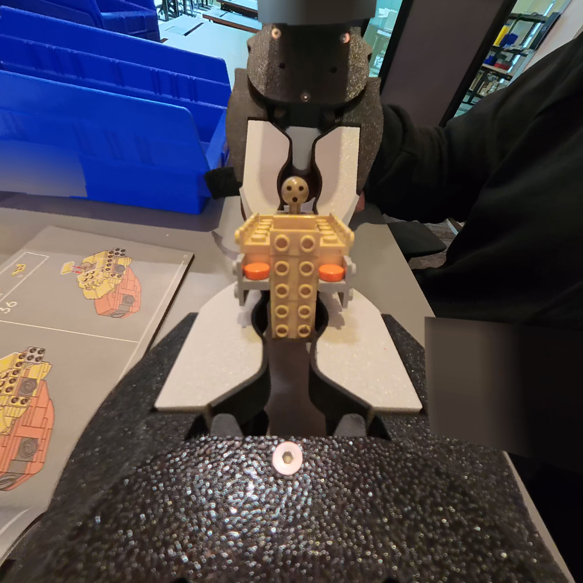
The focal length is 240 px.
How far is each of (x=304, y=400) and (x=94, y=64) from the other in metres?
0.464

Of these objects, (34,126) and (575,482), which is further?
(34,126)

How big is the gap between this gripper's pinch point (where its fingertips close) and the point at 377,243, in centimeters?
20.0

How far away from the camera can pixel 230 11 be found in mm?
3216

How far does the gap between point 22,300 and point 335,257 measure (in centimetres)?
22.2

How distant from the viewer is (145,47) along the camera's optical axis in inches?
11.76

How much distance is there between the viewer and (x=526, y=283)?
213 mm

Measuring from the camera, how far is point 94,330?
0.167 m

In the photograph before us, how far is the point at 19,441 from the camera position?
124 mm

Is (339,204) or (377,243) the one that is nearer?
(339,204)

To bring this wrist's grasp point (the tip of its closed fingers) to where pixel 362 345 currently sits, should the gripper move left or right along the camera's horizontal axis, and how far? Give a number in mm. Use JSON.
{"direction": "right", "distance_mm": 24}

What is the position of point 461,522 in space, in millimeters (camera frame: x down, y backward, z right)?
(39, -41, 29)

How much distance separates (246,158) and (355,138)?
6.7 cm

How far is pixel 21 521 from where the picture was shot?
9.4cm

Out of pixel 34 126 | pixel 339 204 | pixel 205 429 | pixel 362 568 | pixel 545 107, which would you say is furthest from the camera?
pixel 545 107

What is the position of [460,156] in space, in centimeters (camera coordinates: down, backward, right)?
(-17.0, -30.8, 21.3)

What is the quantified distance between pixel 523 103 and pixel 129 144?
1.281ft

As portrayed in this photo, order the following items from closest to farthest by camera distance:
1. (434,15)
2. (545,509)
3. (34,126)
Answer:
(545,509), (34,126), (434,15)

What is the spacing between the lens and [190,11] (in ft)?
13.581

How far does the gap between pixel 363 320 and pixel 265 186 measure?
0.333ft

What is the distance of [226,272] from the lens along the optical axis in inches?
8.94

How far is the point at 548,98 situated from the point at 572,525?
0.346 metres

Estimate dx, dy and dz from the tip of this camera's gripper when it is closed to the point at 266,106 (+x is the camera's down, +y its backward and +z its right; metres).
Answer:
(-0.102, -0.006, -0.015)

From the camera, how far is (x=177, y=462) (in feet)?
0.158

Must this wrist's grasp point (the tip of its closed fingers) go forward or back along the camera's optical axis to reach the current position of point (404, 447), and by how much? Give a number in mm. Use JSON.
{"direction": "back", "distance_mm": 88}

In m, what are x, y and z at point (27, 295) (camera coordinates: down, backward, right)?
(0.003, -0.174, -0.188)
